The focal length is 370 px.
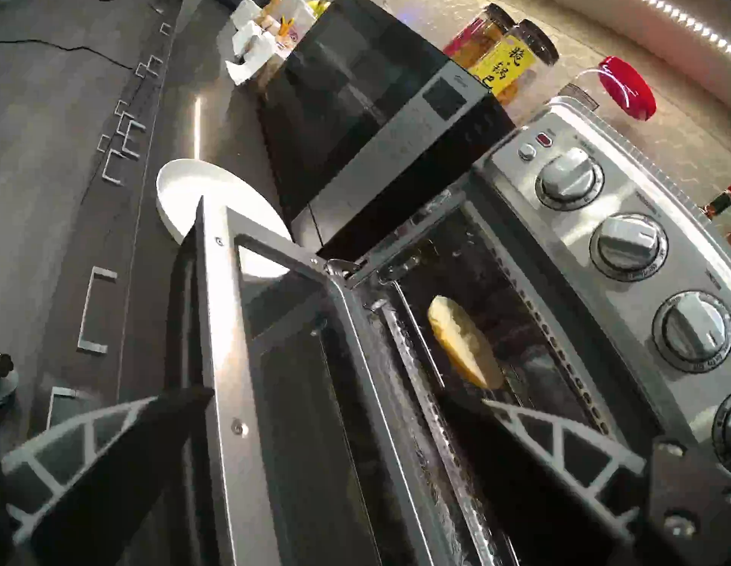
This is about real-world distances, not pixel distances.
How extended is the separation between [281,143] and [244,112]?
0.16m

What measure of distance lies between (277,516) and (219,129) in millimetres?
583

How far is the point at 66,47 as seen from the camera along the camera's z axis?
176.5cm

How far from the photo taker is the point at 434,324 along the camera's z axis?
1.186ft

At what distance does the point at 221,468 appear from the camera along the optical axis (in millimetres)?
170

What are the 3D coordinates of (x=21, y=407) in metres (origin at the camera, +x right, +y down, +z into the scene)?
(-0.863, 0.314, 0.732)

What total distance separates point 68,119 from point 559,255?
2099 millimetres

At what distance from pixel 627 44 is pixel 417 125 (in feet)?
1.95

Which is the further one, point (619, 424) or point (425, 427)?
point (425, 427)

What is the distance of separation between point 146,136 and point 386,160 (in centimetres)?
32.0

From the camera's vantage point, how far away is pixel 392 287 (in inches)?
15.87

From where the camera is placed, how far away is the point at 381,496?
317 mm

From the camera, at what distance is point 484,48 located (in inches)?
26.77

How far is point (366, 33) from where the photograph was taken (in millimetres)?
546

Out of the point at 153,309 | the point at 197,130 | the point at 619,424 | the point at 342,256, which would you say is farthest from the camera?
the point at 197,130

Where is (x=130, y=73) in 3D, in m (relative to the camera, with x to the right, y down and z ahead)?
(-1.535, -1.412, 2.133)

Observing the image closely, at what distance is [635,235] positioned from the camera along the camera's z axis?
23.4 cm

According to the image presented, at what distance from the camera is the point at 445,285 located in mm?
374

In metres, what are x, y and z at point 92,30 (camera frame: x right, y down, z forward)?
(-1.882, -1.817, 2.092)

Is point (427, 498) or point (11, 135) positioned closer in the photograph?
point (427, 498)

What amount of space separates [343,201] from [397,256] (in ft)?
0.36

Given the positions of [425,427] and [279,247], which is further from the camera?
[425,427]

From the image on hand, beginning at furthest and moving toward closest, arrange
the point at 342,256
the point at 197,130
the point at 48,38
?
the point at 48,38
the point at 197,130
the point at 342,256
